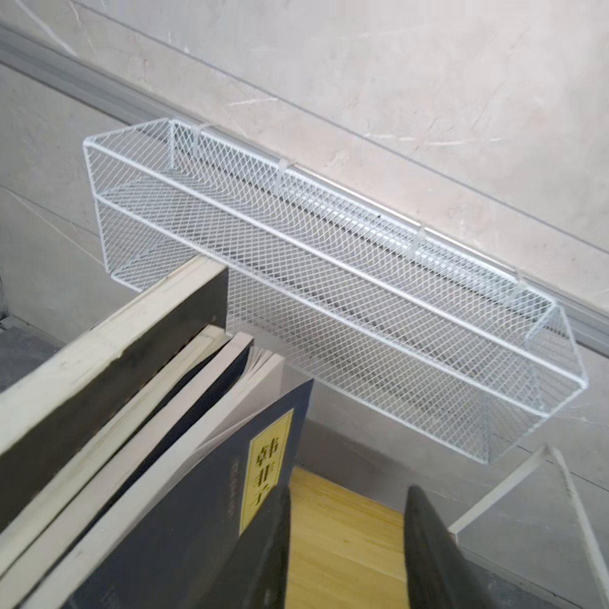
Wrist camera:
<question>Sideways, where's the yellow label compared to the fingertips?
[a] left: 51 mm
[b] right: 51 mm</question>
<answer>a</answer>
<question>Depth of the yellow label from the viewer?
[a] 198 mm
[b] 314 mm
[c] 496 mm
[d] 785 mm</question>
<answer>a</answer>
